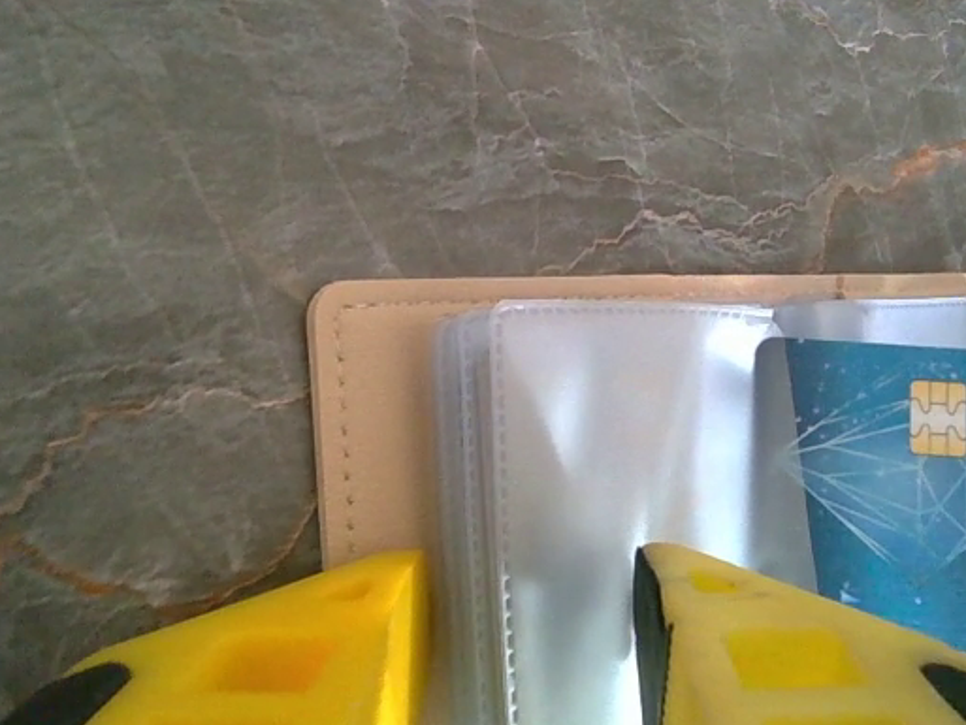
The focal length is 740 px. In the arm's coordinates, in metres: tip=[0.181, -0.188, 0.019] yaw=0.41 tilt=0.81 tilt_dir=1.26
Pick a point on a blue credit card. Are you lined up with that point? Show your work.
Blue credit card: pixel (951, 462)
Going straight down, the gripper lands at: (536, 586)
Error right in the image ≈ 0.059 m
Error up in the image ≈ 0.013 m
Image right, in the arm's axes = (cos(yaw), sin(yaw)) = (cos(0.41), sin(0.41)) = (0.917, 0.399)
Image up, in the arm's axes = (-sin(yaw), cos(yaw)) = (-0.399, 0.917)
Move = error right × image right + error up × image up = 0.059 × (0.917, 0.399) + 0.013 × (-0.399, 0.917) = (0.049, 0.035) m
Target = tip + move = (0.181, -0.188) + (0.049, 0.035) = (0.230, -0.153) m
Distance to move = √(0.049² + 0.035²) = 0.060 m
Lined up (within 0.02 m)? 0.060 ≥ 0.02, so no
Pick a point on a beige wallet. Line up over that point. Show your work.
Beige wallet: pixel (377, 405)
Going straight down, the gripper lands at: (536, 586)
Error right in the image ≈ -0.017 m
Error up in the image ≈ 0.023 m
Image right, in the arm's axes = (cos(yaw), sin(yaw)) = (cos(0.41), sin(0.41)) = (0.917, 0.399)
Image up, in the arm's axes = (-sin(yaw), cos(yaw)) = (-0.399, 0.917)
Move = error right × image right + error up × image up = -0.017 × (0.917, 0.399) + 0.023 × (-0.399, 0.917) = (-0.025, 0.014) m
Target = tip + move = (0.181, -0.188) + (-0.025, 0.014) = (0.156, -0.174) m
Distance to move = √((-0.025)² + 0.014²) = 0.029 m
Lined up before the move (within 0.02 m)? 0.029 ≥ 0.02, so no
